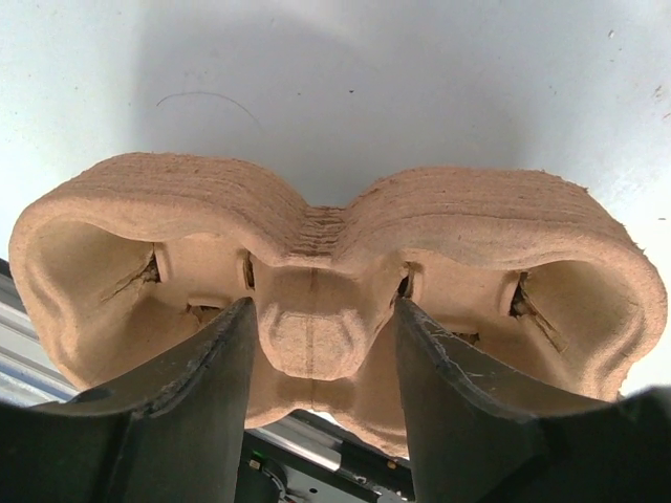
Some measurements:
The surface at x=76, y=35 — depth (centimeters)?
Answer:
Roughly 19 centimeters.
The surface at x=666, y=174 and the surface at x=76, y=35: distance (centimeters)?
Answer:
It comes to 25 centimeters.
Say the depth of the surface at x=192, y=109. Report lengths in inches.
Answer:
About 8 inches.
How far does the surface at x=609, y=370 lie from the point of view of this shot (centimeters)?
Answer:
The camera is 14 centimeters from the surface at x=609, y=370.
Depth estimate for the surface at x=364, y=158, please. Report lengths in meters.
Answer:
That's 0.20 meters.
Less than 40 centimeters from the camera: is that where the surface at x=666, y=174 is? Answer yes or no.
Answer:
Yes.
